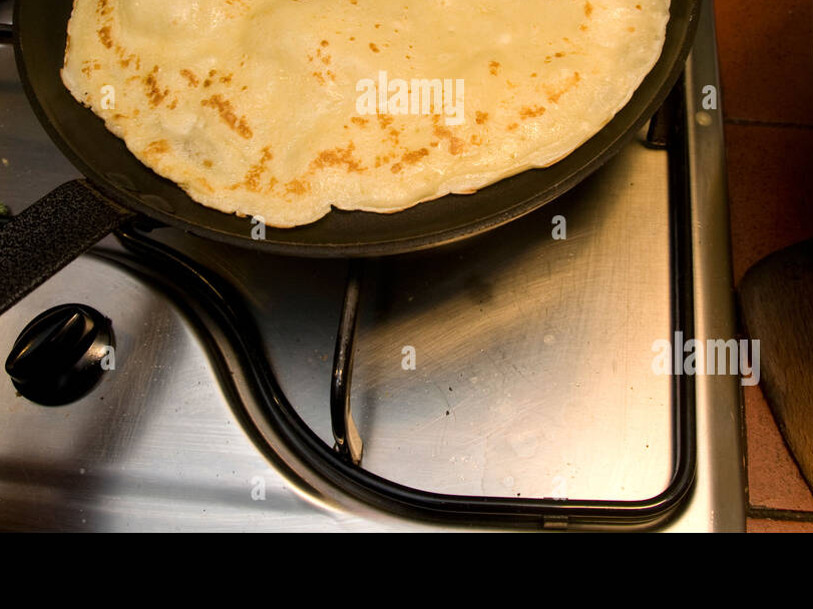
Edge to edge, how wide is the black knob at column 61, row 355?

approx. 1.5 in

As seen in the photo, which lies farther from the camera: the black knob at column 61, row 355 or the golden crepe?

the golden crepe

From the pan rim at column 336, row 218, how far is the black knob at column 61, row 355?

approx. 3.9 in

